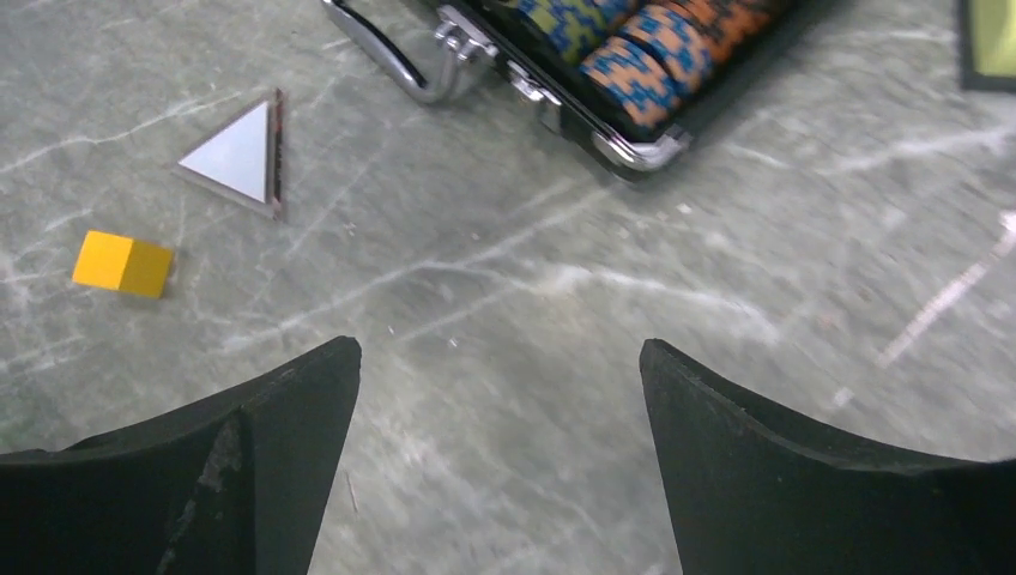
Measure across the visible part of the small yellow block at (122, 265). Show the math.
Real size ≈ 2.4 cm
Edges: (117, 290), (128, 237)
Size in pixels = sqrt((128 - 117)^2 + (290 - 237)^2) = 54 px
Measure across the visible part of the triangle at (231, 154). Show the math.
Real size ≈ 4.9 cm
Edges: (185, 154), (278, 154)
Size in pixels = 278 - 185 = 93 px
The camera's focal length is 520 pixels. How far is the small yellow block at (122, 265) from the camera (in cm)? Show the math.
Distance from the camera = focal length * real size / size in pixels = 520 * 2.4 / 54 = 23.1 cm
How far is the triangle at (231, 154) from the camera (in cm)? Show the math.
Distance from the camera = focal length * real size / size in pixels = 520 * 4.9 / 93 = 27.4 cm
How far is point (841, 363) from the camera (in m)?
0.213
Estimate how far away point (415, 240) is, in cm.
24.5
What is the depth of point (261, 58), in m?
0.275
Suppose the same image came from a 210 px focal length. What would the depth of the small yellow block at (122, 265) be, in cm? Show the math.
Distance from the camera = focal length * real size / size in pixels = 210 * 2.4 / 54 = 9.3 cm
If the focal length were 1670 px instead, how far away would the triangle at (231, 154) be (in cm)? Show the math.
Distance from the camera = focal length * real size / size in pixels = 1670 * 4.9 / 93 = 88.0 cm
